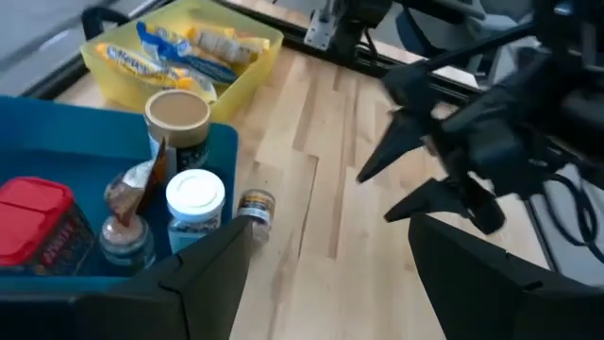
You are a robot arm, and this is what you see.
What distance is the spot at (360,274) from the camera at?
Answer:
About 356 millimeters from the camera.
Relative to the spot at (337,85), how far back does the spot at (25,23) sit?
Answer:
Around 1160 millimeters, I think.
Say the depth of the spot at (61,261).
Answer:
About 252 millimeters.
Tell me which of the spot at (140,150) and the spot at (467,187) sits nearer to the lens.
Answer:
The closer one is the spot at (467,187).
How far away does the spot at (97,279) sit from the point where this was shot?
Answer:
Approximately 224 millimeters.
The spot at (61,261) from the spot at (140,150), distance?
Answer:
Roughly 153 millimeters.
